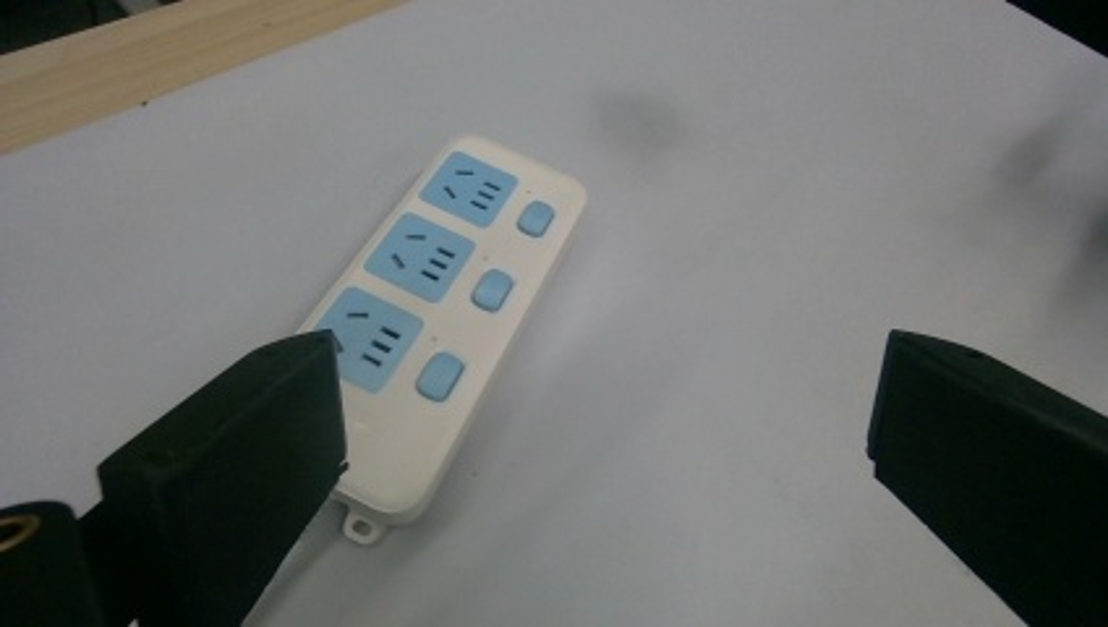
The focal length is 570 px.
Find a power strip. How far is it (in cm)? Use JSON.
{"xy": [424, 306], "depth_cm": 22.1}
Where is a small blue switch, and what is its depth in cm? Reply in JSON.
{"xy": [495, 286], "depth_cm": 22.9}
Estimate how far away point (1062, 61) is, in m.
0.439
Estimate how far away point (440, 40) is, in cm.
34.0
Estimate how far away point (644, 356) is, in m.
0.262
